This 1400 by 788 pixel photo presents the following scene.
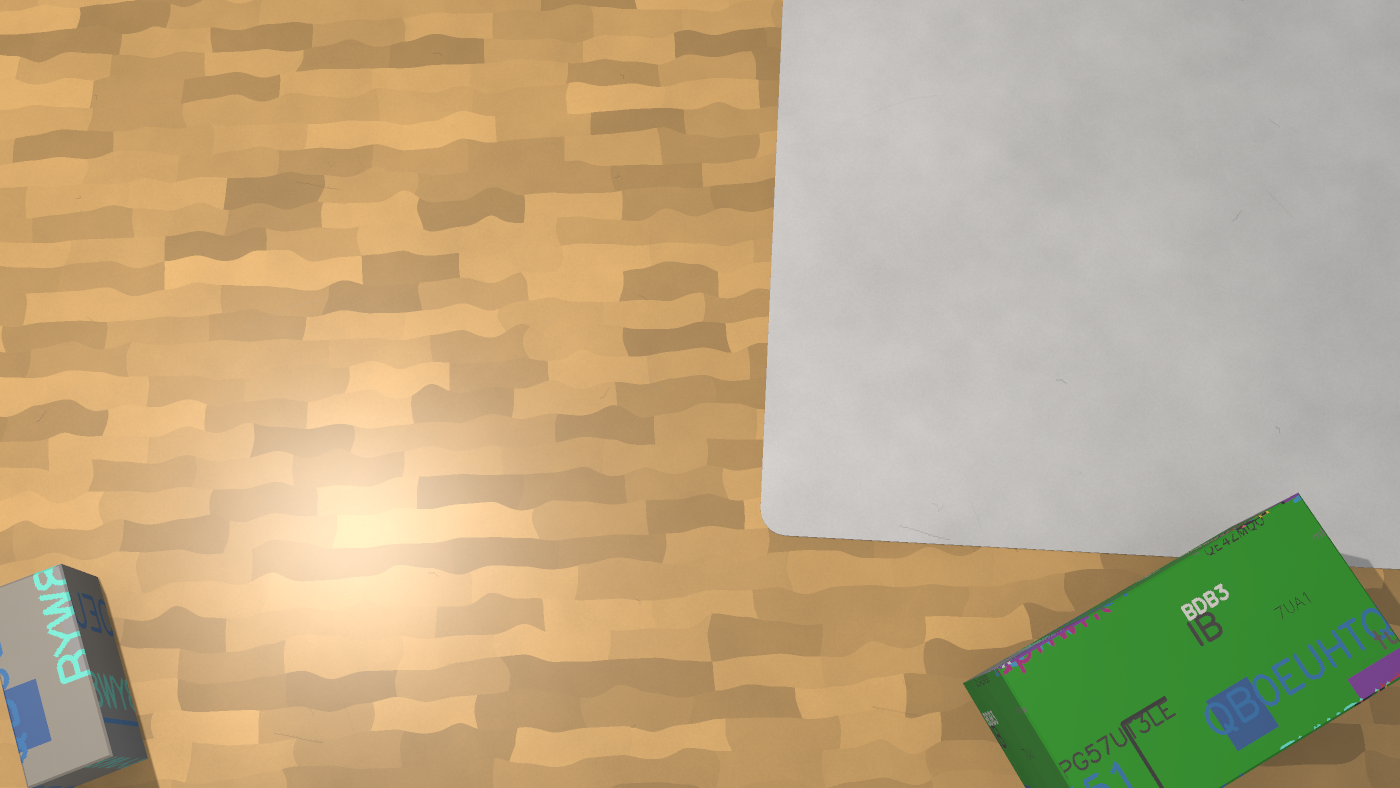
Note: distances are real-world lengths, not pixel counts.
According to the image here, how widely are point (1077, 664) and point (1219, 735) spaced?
0.169ft

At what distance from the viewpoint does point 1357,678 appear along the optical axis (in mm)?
475

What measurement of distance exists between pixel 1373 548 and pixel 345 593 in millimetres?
405

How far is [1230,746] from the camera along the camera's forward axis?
46.8 centimetres

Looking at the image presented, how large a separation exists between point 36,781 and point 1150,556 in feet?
1.389

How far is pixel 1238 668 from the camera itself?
47.6 centimetres

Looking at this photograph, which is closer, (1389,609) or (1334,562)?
(1334,562)

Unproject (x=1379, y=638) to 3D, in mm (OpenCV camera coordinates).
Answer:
(232, 83, 478)

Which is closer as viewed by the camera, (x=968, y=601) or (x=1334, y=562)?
(x=1334, y=562)

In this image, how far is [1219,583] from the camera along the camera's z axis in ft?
1.586

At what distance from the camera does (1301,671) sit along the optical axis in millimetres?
475

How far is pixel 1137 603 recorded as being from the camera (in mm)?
482

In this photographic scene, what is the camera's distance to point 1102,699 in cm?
47.3

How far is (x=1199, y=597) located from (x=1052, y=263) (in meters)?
0.165

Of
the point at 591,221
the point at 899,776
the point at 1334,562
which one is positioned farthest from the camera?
the point at 591,221

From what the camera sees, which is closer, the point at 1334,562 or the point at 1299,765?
the point at 1334,562

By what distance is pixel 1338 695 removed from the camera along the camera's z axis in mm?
473

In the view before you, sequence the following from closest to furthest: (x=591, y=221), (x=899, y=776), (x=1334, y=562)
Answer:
(x=1334, y=562), (x=899, y=776), (x=591, y=221)

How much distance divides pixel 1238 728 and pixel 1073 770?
5.8 cm

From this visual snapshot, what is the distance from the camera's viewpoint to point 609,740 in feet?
1.754

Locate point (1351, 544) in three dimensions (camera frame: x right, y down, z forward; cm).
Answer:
(25.8, 6.0, 55.5)

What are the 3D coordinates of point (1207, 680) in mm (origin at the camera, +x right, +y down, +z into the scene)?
(172, 97, 474)

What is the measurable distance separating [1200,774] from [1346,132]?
0.298 meters
